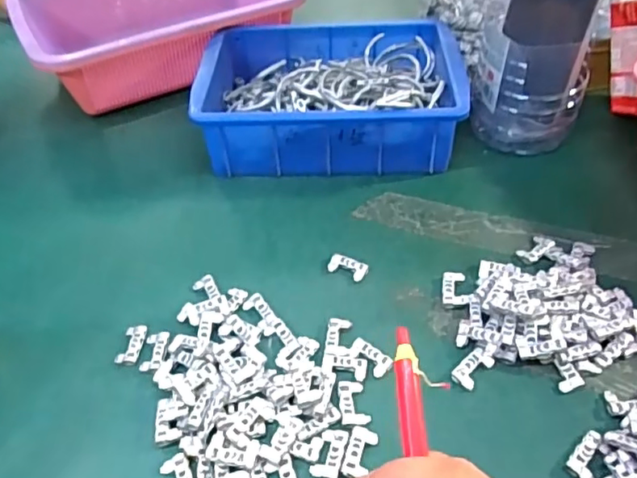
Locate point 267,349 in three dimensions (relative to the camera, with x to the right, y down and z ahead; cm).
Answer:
(-3.6, 7.7, 39.6)

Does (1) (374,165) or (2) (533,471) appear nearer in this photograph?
(2) (533,471)

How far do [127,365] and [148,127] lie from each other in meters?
0.300

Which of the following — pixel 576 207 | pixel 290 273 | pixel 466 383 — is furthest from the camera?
pixel 576 207

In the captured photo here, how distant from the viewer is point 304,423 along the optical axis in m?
0.349

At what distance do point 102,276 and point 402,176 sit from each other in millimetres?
275

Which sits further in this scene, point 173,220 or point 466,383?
point 173,220

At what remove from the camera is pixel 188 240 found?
1.560ft

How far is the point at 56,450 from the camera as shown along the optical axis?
1.161 ft

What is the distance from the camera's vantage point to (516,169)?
1.747 feet

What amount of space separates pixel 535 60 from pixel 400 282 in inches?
9.97

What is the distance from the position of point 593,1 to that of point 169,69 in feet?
1.349

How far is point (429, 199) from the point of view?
19.70 inches

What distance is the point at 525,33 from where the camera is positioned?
516 millimetres

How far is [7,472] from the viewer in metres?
0.345

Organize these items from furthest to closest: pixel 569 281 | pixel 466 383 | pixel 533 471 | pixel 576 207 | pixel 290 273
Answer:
pixel 576 207 → pixel 290 273 → pixel 569 281 → pixel 466 383 → pixel 533 471

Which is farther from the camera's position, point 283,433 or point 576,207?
point 576,207

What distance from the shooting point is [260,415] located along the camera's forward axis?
1.156 ft

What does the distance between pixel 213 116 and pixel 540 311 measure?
305mm

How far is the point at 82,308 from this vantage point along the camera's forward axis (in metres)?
0.431

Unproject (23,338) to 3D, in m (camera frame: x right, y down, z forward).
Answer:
(-0.215, 0.073, 0.413)

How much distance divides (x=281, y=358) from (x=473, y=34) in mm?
393

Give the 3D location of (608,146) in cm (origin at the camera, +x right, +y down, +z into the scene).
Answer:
(28.1, -9.0, 54.7)
